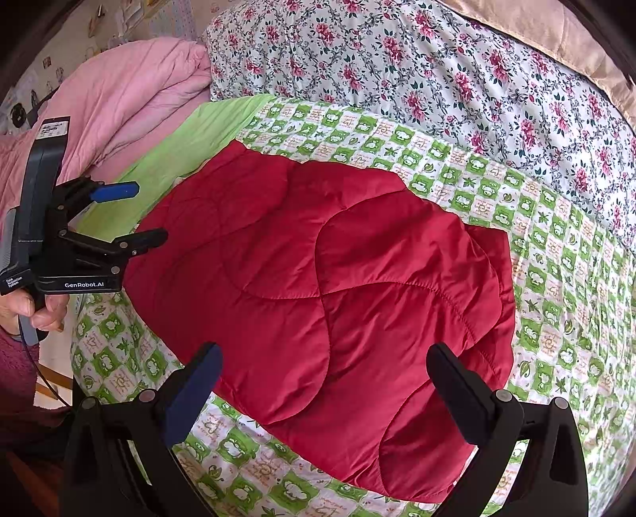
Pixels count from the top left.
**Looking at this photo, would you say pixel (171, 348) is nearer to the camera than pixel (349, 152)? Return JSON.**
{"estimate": true}

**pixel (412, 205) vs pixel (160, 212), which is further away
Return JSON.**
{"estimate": "pixel (160, 212)"}

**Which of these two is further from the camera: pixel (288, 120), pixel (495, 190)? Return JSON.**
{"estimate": "pixel (288, 120)"}

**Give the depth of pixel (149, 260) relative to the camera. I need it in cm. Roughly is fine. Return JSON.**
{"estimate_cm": 26}

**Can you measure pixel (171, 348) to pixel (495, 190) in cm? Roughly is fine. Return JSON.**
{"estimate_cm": 56}

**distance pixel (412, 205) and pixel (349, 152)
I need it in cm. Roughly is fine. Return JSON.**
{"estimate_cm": 26}

